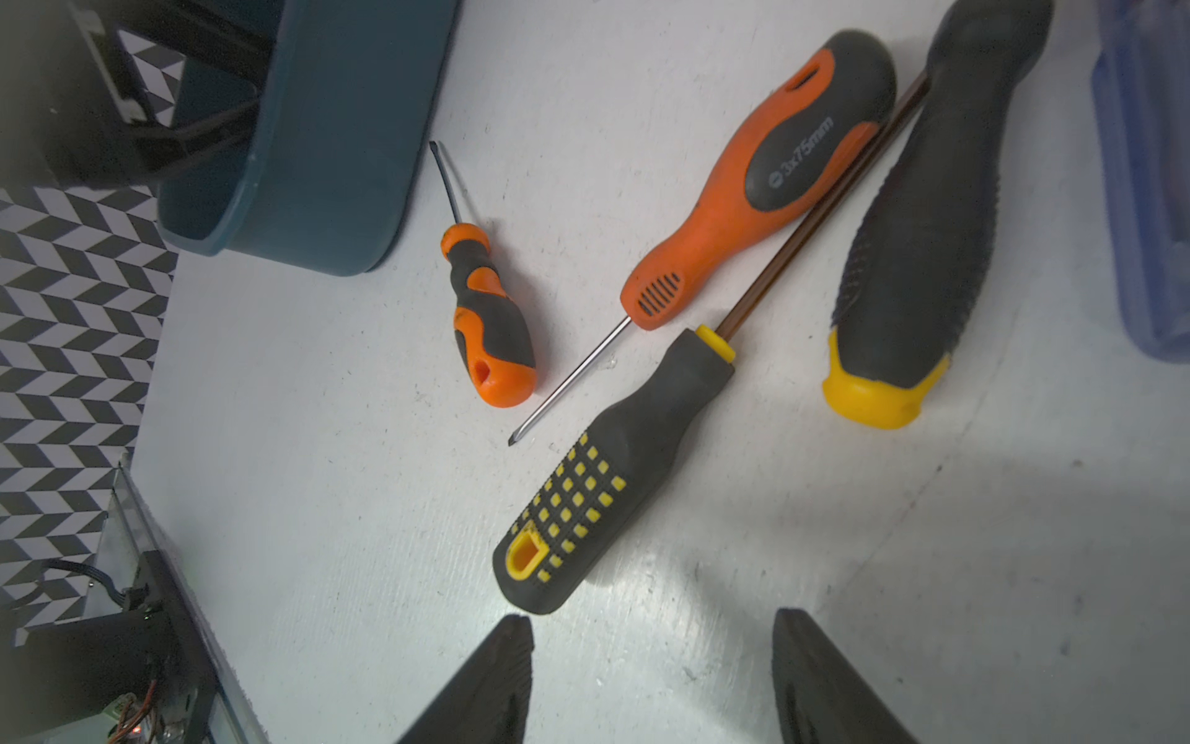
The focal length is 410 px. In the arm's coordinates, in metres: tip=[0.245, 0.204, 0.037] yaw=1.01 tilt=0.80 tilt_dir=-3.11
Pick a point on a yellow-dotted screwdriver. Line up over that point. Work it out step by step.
Yellow-dotted screwdriver: pixel (613, 469)
Going straight down, the gripper lands at: (690, 594)
Error right in the image ≈ -0.012 m
Error up in the image ≈ 0.033 m
Image right, in the arm's axes = (cos(yaw), sin(yaw)) = (cos(1.01), sin(1.01)) = (0.532, 0.847)
Image up, in the arm's axes = (-sin(yaw), cos(yaw)) = (-0.847, 0.532)
Move = error right * image right + error up * image up = -0.012 * (0.532, 0.847) + 0.033 * (-0.847, 0.532) = (-0.034, 0.007) m
Goal = tip + move = (0.245, 0.204) + (-0.034, 0.007) = (0.211, 0.211) m
Distance to move = sqrt((-0.034)^2 + 0.007^2) = 0.035 m
Already lined up (within 0.02 m)? 0.035 >= 0.02, so no
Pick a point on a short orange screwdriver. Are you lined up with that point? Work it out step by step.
Short orange screwdriver: pixel (803, 135)
Going straight down, the gripper lands at: (690, 594)
Error right in the image ≈ 0.040 m
Error up in the image ≈ 0.104 m
Image right, in the arm's axes = (cos(yaw), sin(yaw)) = (cos(1.01), sin(1.01)) = (0.532, 0.847)
Image up, in the arm's axes = (-sin(yaw), cos(yaw)) = (-0.847, 0.532)
Move = error right * image right + error up * image up = 0.040 * (0.532, 0.847) + 0.104 * (-0.847, 0.532) = (-0.067, 0.089) m
Goal = tip + move = (0.245, 0.204) + (-0.067, 0.089) = (0.178, 0.293) m
Distance to move = sqrt((-0.067)^2 + 0.089^2) = 0.111 m
Lined up (within 0.02 m)? 0.111 >= 0.02, so no
